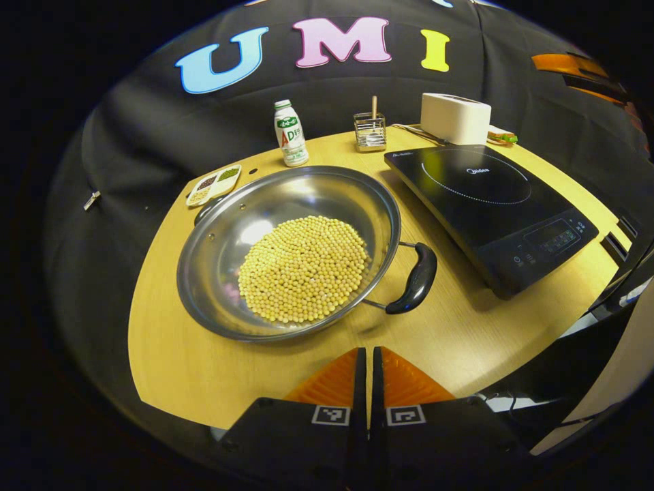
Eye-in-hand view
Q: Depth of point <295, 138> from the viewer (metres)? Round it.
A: Roughly 0.47 m from the viewpoint.
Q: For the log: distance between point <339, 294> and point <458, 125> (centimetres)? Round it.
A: Close to 54 cm.
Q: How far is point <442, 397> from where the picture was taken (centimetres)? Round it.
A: 7 cm from the camera.
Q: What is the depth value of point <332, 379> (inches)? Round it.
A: The camera is 4 in from point <332, 379>.
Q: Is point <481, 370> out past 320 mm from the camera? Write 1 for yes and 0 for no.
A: 0
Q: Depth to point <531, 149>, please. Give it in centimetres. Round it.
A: I'd say 64 cm.
